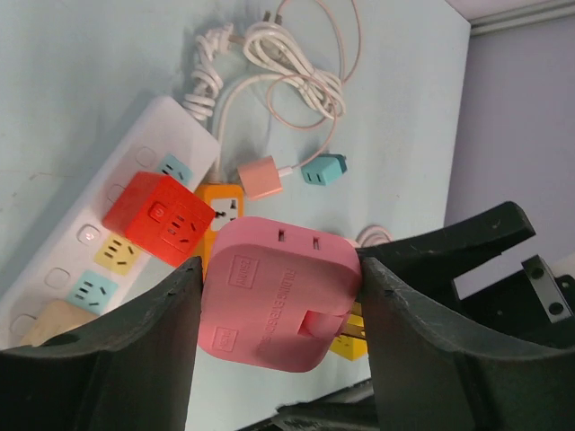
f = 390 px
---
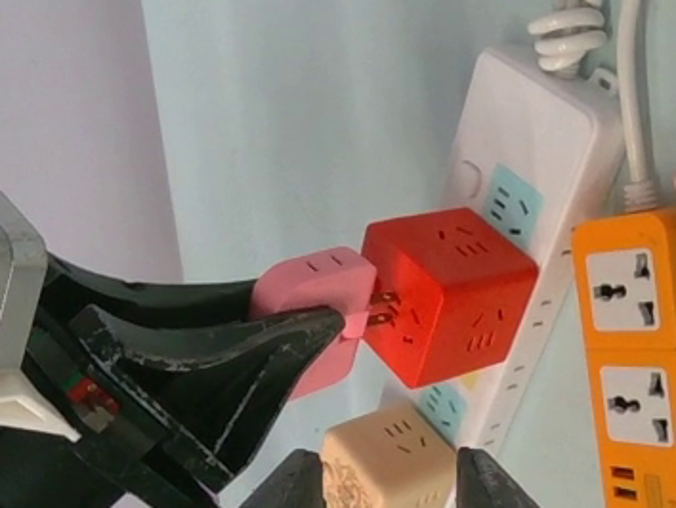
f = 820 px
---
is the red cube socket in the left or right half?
right
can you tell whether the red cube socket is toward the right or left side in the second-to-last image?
left
